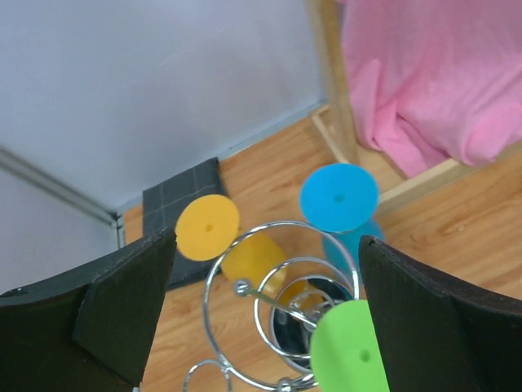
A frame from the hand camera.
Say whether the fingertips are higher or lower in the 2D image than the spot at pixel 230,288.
higher
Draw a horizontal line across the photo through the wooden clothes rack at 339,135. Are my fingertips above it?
no
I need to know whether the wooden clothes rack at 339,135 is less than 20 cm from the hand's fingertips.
no
